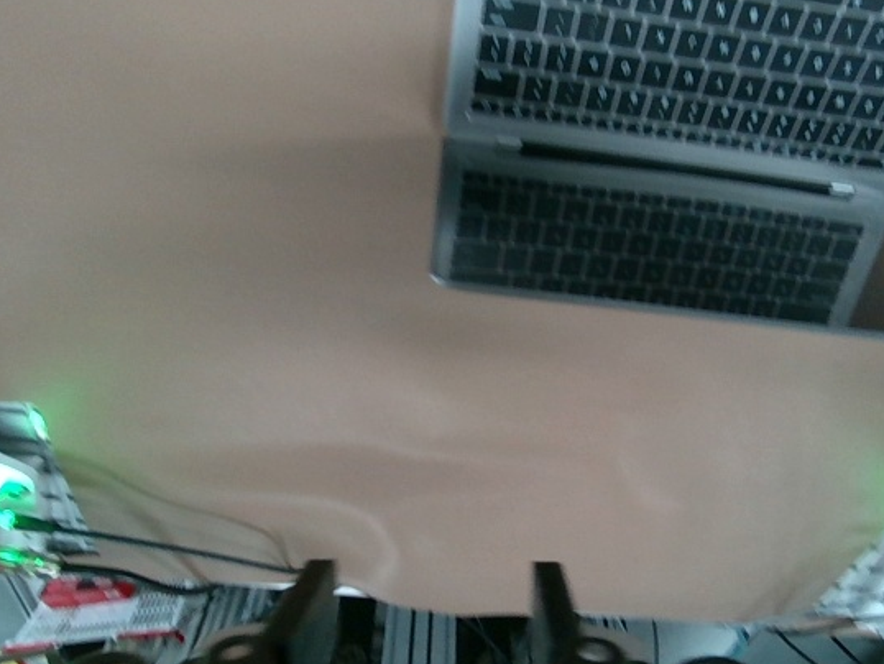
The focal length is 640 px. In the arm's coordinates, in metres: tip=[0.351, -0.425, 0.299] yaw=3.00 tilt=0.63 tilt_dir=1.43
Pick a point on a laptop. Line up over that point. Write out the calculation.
Laptop: pixel (682, 152)
Where the gripper would land: (451, 138)
Offset right in the image ~ 0.143 m
Offset up in the image ~ -0.012 m
Image right, in the arm's axes = (cos(yaw), sin(yaw)) = (cos(3.00), sin(3.00)) = (-0.990, 0.141)
Image up, in the arm's axes = (-sin(yaw), cos(yaw)) = (-0.141, -0.990)
Move = offset right * image right + offset up * image up = 0.143 * (-0.990, 0.141) + (-0.012) * (-0.141, -0.990) = (-0.140, 0.032) m
Target = tip + move = (0.351, -0.425) + (-0.140, 0.032) = (0.211, -0.393) m
Length of the move = sqrt((-0.140)**2 + 0.032**2) = 0.144 m
Lined up before the move (within 0.02 m)? 0.144 >= 0.02, so no
